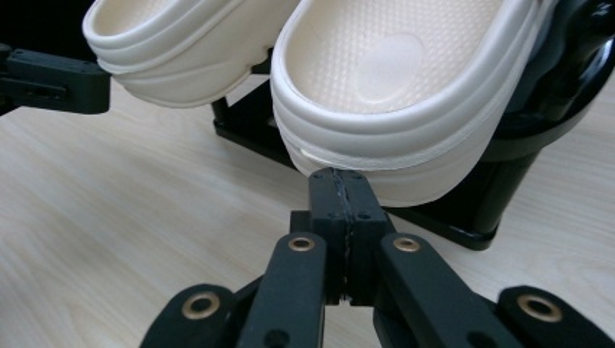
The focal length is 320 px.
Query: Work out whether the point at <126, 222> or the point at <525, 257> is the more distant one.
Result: Between the point at <126, 222> and the point at <525, 257>, the one lying at greater depth is the point at <126, 222>.
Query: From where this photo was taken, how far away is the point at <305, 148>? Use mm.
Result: The estimated depth of the point at <305, 148> from the camera is 119 millimetres.
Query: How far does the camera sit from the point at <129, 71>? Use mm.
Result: From the lens, the point at <129, 71> is about 156 millimetres away.
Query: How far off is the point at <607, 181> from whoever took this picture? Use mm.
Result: From the viewpoint of this photo, the point at <607, 181> is 249 millimetres away.
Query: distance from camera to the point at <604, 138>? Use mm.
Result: From where the picture was taken, the point at <604, 138> is about 284 millimetres away.
